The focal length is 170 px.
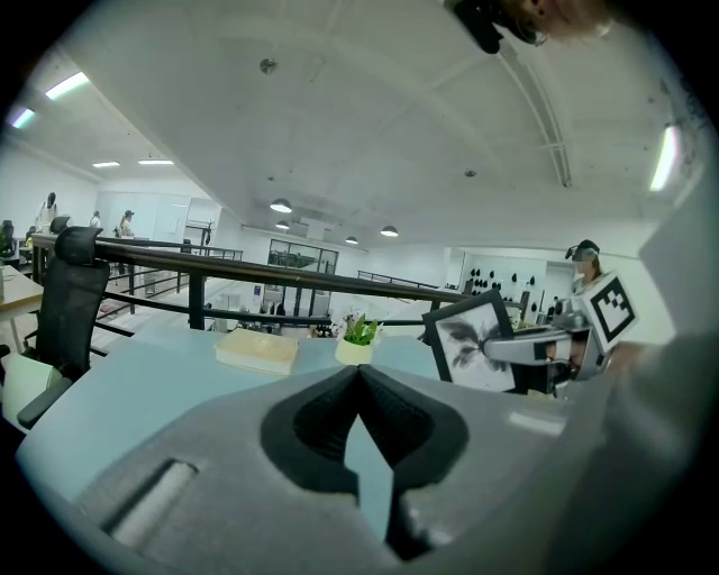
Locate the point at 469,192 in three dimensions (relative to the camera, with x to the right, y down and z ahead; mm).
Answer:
(2595, -2137, 3275)

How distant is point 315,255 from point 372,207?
9.168 feet

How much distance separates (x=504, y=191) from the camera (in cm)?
274.8

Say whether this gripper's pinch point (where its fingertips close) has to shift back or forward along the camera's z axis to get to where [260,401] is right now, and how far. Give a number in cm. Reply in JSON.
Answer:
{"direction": "back", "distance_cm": 5.9}

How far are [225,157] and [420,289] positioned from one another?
12.376 feet

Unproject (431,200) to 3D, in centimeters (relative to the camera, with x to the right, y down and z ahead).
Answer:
(192.5, -218.1, 397.6)

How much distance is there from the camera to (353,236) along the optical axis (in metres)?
6.29

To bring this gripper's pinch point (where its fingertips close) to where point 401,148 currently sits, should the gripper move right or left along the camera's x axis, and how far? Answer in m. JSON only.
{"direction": "right", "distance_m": 0.773}

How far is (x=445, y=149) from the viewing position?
2.33 metres

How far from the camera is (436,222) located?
4.21 m

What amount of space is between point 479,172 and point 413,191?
157.0 centimetres

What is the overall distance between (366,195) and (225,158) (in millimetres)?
3390

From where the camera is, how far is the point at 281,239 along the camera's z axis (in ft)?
18.68

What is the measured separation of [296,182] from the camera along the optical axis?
3.79 metres

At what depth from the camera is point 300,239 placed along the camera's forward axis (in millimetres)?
5946

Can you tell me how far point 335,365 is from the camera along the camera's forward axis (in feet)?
1.63

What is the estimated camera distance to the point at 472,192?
3.24 meters

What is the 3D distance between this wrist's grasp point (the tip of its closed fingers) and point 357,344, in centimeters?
45.3

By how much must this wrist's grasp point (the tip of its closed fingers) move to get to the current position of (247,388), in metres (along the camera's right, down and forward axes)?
(-0.262, 0.188, 0.198)

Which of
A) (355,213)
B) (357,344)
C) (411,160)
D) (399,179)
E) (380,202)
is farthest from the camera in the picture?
(355,213)

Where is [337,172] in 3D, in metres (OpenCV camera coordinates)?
(-0.485, -2.535, 3.432)

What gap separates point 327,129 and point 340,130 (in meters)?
0.23

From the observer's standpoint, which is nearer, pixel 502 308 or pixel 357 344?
pixel 502 308

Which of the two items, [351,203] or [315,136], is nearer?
[315,136]

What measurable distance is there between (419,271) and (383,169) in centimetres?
330.3

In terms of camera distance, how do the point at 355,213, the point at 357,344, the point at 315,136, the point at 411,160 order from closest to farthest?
the point at 357,344 → the point at 315,136 → the point at 411,160 → the point at 355,213

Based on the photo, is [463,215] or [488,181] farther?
[463,215]
